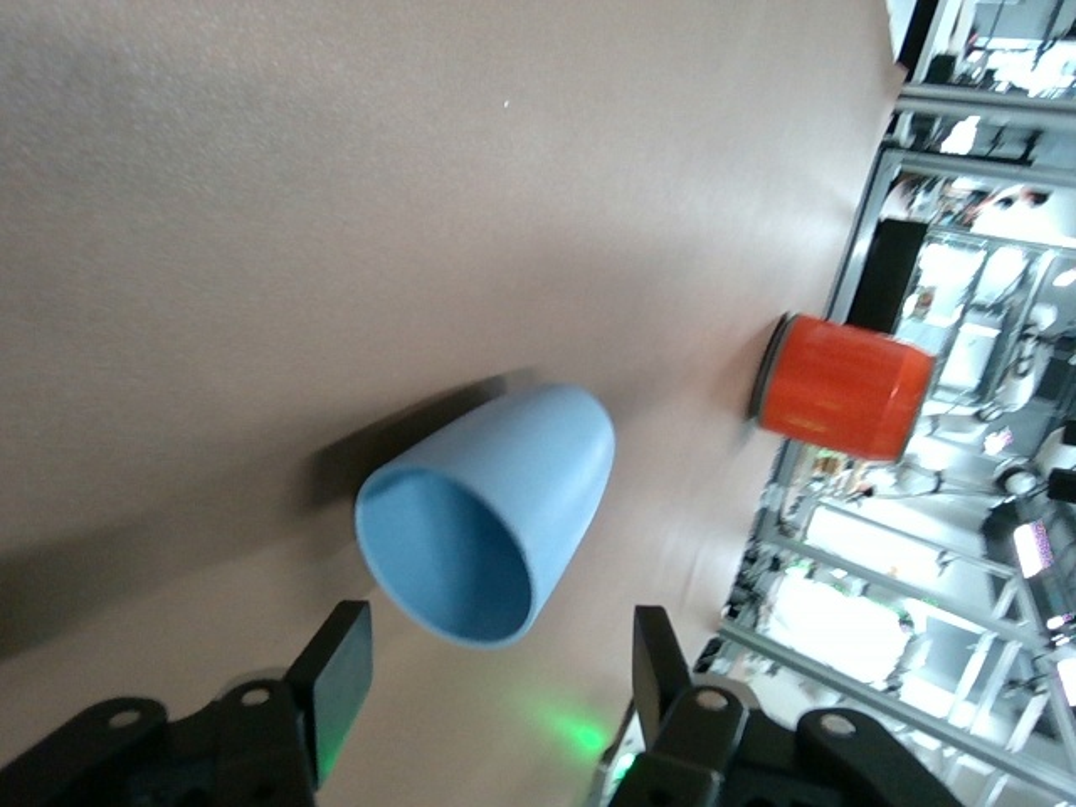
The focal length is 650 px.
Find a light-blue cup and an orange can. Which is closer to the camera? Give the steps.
Light-blue cup: at (473, 522), depth ≈ 26.3 cm
Orange can: at (843, 387), depth ≈ 87.4 cm
Compare the depths: 26.3 < 87.4
Closer: light-blue cup
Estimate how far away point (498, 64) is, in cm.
23.7
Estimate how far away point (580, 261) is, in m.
0.34
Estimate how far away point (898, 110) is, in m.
1.23
